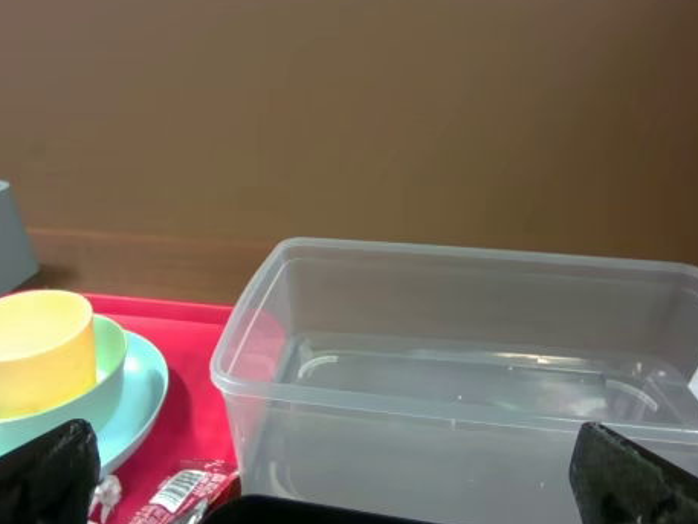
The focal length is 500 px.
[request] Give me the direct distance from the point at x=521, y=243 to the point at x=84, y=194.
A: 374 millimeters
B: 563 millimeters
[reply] B
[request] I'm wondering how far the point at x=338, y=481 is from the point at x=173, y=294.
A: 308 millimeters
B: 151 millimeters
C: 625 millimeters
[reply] A
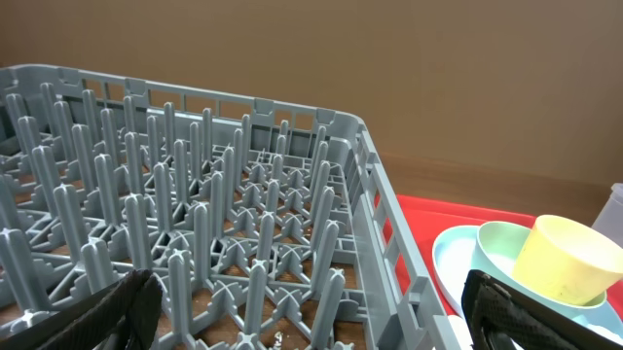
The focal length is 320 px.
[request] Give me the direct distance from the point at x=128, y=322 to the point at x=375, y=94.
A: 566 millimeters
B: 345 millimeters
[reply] A
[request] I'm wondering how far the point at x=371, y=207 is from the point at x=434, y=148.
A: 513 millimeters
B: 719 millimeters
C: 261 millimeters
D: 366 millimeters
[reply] D
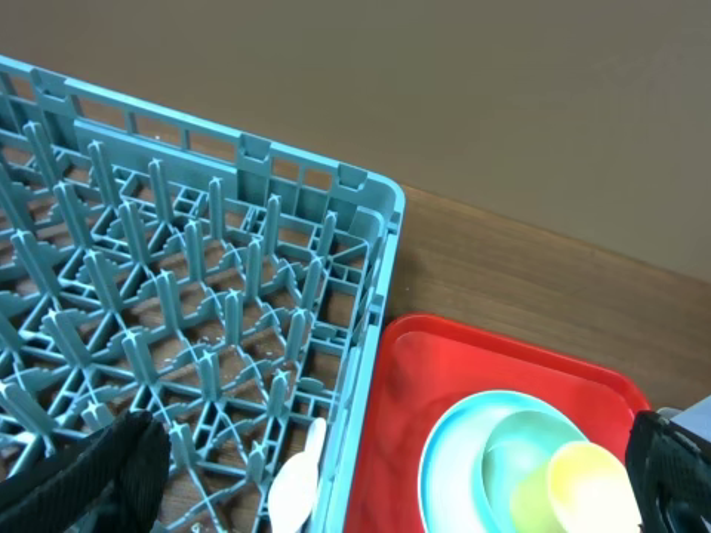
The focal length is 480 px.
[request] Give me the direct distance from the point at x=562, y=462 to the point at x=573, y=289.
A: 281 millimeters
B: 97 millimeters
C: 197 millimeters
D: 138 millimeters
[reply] A
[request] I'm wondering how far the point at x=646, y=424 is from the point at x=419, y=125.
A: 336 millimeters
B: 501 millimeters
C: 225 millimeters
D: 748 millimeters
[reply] B
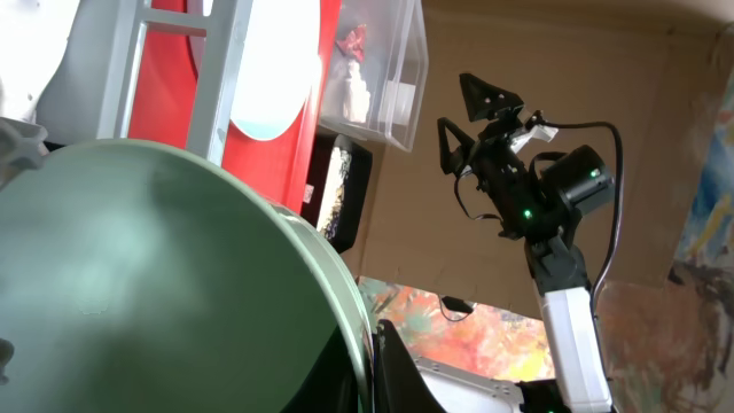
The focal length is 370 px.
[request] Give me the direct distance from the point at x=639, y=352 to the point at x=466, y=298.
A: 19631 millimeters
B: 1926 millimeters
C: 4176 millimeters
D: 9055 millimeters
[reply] B
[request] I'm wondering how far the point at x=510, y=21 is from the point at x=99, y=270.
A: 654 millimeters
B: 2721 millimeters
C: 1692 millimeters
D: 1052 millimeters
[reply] D
